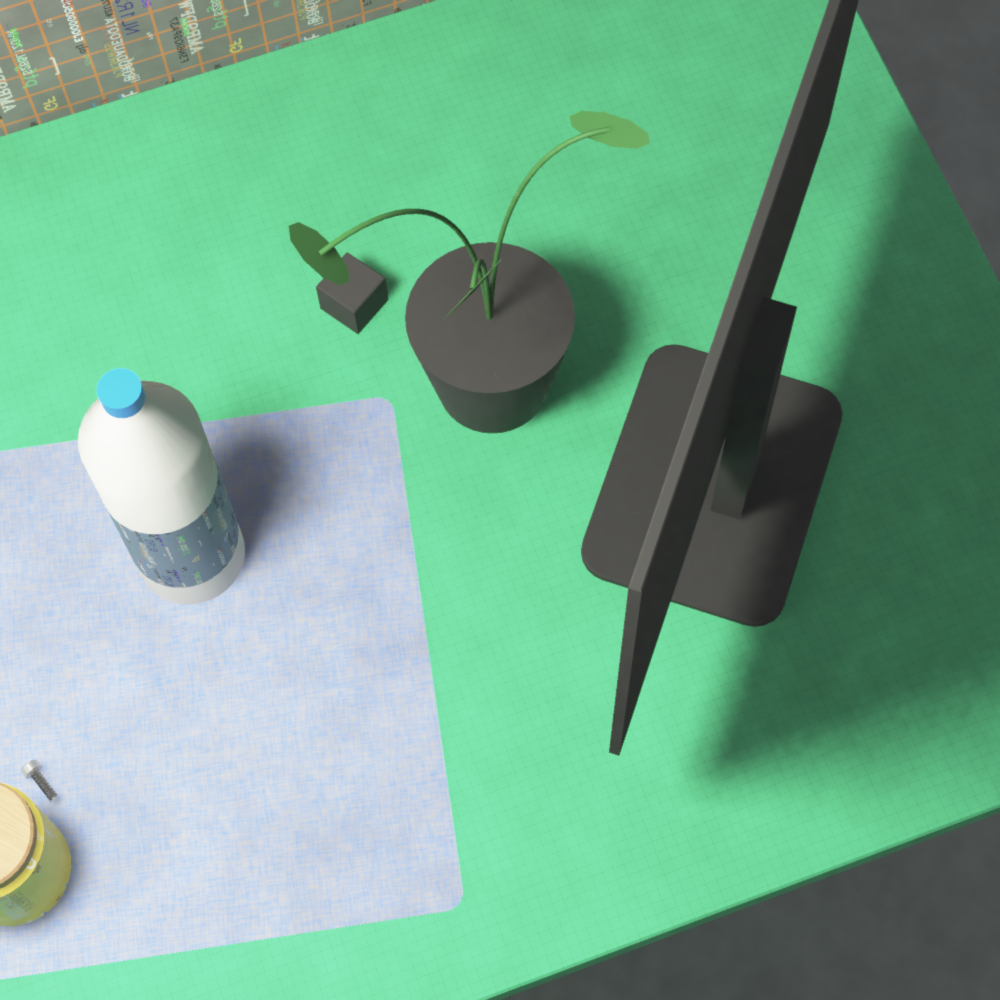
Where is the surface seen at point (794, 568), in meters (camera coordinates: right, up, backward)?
(0.237, -0.055, -1.647)

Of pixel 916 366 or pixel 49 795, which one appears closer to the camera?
pixel 49 795

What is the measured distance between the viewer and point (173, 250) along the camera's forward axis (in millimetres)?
1779

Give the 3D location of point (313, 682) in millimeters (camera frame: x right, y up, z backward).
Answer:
(-148, -145, -1627)

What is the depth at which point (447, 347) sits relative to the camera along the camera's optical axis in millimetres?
1604

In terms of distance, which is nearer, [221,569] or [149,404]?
[149,404]

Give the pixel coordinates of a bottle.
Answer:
[162,487]

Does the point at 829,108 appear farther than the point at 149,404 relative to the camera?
Yes

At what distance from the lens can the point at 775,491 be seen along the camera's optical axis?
1.672 m

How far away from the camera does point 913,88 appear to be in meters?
2.930

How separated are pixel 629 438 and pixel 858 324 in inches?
8.88

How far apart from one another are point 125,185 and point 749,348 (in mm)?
655

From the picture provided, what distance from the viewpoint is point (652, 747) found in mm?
1602

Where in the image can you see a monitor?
(735, 409)

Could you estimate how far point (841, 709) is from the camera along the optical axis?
1.611m

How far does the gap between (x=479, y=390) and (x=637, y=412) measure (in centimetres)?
17.2

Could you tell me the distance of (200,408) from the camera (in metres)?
1.721

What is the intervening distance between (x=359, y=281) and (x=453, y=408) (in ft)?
0.470

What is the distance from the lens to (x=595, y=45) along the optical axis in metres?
1.853
